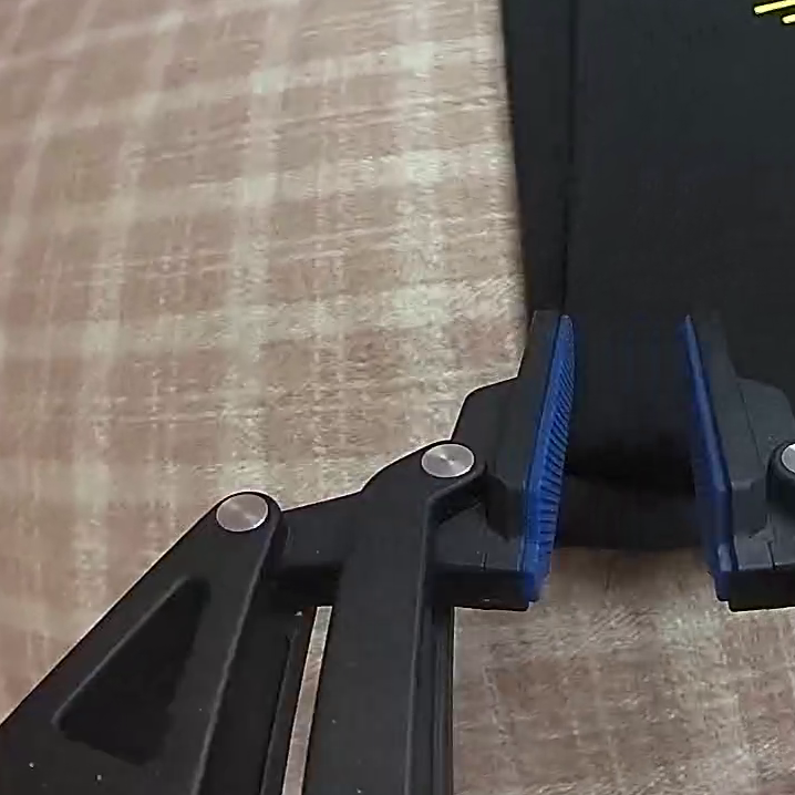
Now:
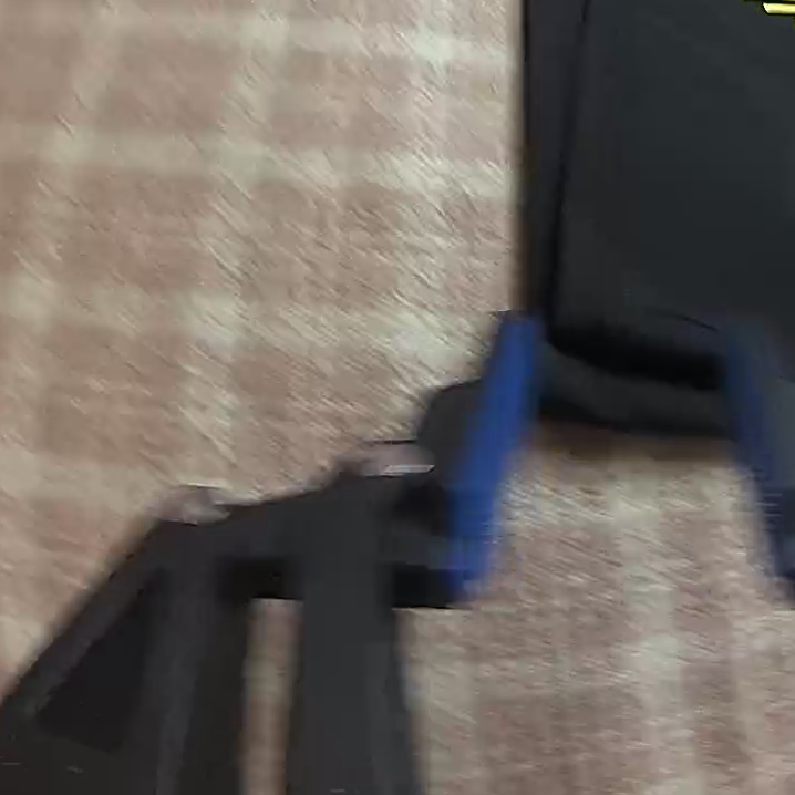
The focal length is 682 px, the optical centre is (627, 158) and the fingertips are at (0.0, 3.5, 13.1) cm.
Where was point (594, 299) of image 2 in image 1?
[611, 413]
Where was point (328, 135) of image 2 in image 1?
[324, 284]
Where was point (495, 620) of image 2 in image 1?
[544, 746]
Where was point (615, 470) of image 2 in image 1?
[663, 588]
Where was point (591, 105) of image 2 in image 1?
[588, 191]
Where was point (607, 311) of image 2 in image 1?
[630, 425]
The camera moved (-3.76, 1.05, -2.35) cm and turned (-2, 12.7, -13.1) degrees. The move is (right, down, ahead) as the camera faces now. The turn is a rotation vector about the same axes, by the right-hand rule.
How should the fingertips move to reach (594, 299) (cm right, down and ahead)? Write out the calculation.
In image 1: (611, 413)
Lens distortion: small
With the camera's turn undone = (611, 413) rotated by (2, -12.7, 13.1) degrees = (402, 368)
Parallax in x = 402 - 594 = -192 px
Pixels from centre = 402 - 627 = -225 px
Depth = (focal length · move right - pixels from centre · move ahead) / parallax = (682 · (-3.76) - (-225) · (-2.35)) / (-192) = (-2564.32 - 528.75) / (-192) = -3093.07 / (-192) = 16.1 cm
Right of the camera = (x - centre x) · depth / focal length = (594 - 627) · 16.1 / 682 = -0.8 cm
Down from the camera = (y - centre y) · depth / focal length = (299 - 158) · 16.1 / 682 = 3.3 cm
From the fingertips = (right, down, depth) - fingertips = (-0.8, 3.3, 16.1) - (0.0, 3.5, 13.1) = (-0.8, -0.2, 3.0) cm
Between the fingers? no
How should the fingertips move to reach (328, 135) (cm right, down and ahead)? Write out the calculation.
In image 1: (324, 284)
Lens distortion: significant, but it mostly cancels in the depth
With the camera's turn undone = (324, 284) rotated by (2, -12.7, 13.1) degrees = (100, 175)
Parallax in x = 100 - 328 = -228 px
Pixels from centre = 100 - 627 = -527 px
Depth = (focal length · move right - pixels from centre · move ahead) / parallax = (682 · (-3.76) - (-527) · (-2.35)) / (-228) = (-2564.32 - 1238.45) / (-228) = -3802.77 / (-228) = 16.7 cm
Right of the camera ≈ -7.9 cm
Down from the camera ≈ -0.6 cm
From the fingertips = (right, down, depth) - fingertips = (-7.9, -0.6, 16.7) - (0.0, 3.5, 13.1) = (-7.9, -4.1, 3.6) cm
Between the fingers? no
